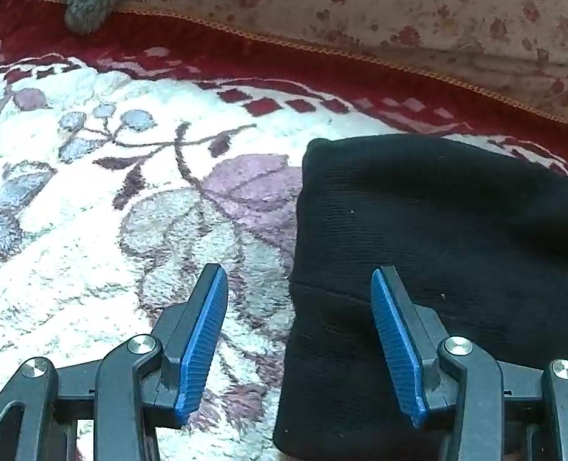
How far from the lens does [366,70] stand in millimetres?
366

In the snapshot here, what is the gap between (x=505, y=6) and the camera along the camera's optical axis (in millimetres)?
326

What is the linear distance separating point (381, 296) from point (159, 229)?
0.445 ft

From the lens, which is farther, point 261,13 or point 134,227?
point 261,13

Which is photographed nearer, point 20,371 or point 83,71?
point 20,371

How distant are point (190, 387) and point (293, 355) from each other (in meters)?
0.069

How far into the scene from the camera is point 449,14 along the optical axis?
337mm

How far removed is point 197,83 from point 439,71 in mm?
272

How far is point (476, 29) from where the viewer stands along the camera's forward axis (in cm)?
34.0

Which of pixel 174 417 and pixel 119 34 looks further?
pixel 119 34

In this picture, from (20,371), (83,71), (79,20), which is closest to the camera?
(20,371)

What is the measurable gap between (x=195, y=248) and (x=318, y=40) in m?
0.291

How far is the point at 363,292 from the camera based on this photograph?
0.138 metres

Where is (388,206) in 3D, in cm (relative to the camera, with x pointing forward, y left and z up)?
(15.7, -4.5, 1.0)

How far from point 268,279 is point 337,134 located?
0.460 ft

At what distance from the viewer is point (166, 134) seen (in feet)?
0.817

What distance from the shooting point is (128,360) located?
0.076 meters

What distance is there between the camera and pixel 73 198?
20.1cm

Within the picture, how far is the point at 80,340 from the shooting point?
0.517 ft

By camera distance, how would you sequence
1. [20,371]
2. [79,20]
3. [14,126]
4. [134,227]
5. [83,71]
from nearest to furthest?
[20,371] → [134,227] → [14,126] → [83,71] → [79,20]

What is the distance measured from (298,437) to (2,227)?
0.645 ft

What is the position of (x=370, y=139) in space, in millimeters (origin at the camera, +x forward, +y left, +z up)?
(170, -41, 43)

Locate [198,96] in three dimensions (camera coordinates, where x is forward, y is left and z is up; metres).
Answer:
(0.288, 0.071, 0.109)
